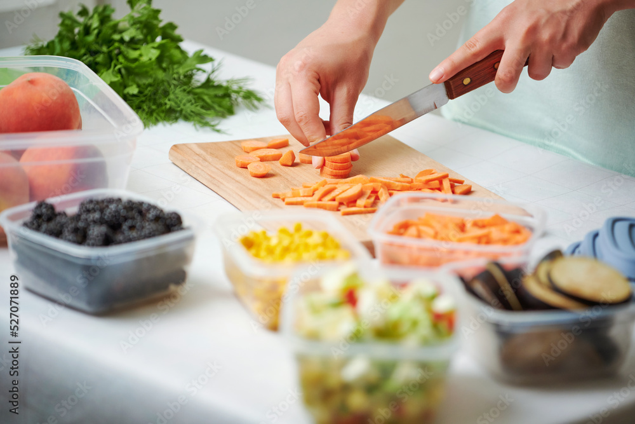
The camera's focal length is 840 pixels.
1. Tell me the distance from the camera to the kitchen knife @ (408, 109).
A) 37.3 inches
B) 12.0 inches
C) 21.1 inches
A) 37.3 inches
2. Tell me the distance from the camera to the peach @ (63, 170).
A) 15.1 inches
B) 29.7 inches
C) 21.2 inches
D) 41.6 inches
B) 29.7 inches
3. Tell me the distance from the camera to the plastic food container @ (441, 248).
A) 12.1 inches
B) 26.2 inches
B) 26.2 inches
